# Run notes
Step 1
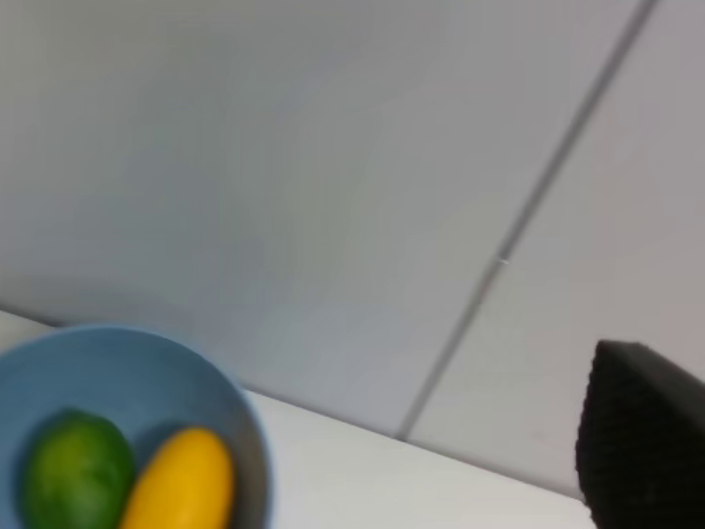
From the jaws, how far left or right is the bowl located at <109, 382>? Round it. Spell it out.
left nine centimetres

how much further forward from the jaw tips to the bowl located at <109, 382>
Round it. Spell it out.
thirty-three centimetres

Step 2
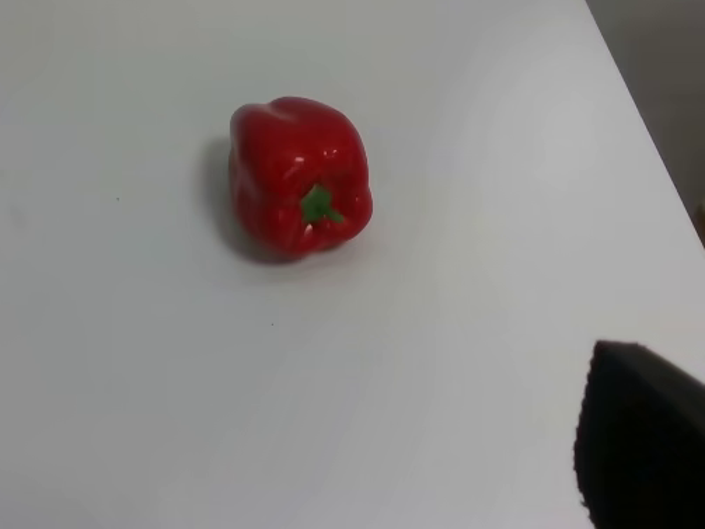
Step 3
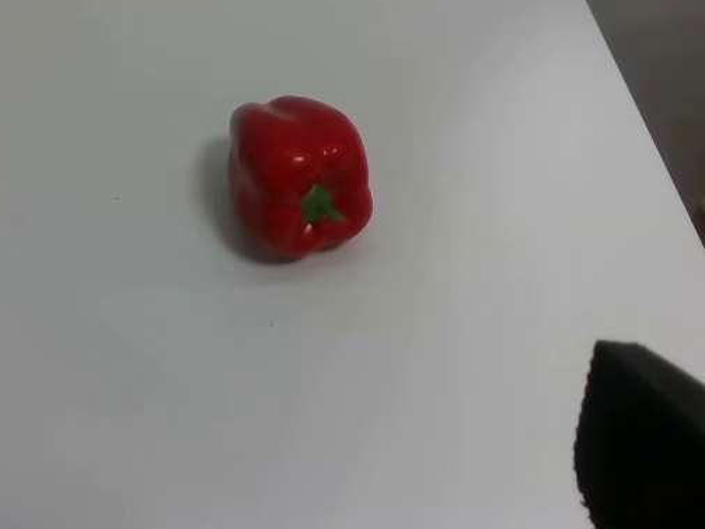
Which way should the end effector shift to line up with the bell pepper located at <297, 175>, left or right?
right

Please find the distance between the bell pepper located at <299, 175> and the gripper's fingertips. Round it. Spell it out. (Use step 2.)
thirty centimetres

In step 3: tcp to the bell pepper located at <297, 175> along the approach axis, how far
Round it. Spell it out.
twenty-nine centimetres

